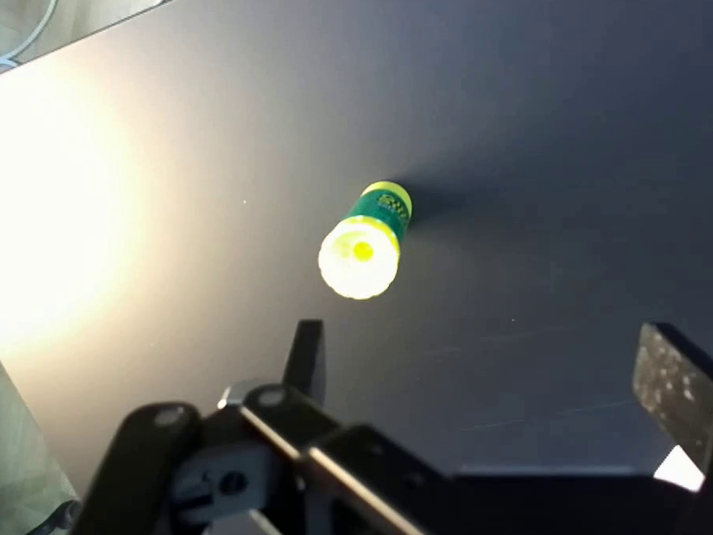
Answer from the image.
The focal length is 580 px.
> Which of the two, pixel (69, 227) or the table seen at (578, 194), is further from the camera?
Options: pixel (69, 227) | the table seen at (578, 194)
pixel (69, 227)
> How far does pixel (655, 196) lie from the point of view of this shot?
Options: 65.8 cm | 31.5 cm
31.5 cm
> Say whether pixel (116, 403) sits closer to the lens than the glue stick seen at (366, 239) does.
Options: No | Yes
No
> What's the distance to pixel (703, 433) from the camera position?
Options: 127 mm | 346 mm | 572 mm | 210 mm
127 mm
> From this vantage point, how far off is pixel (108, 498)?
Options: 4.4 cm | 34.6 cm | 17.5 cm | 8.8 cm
8.8 cm
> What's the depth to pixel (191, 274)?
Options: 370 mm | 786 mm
370 mm
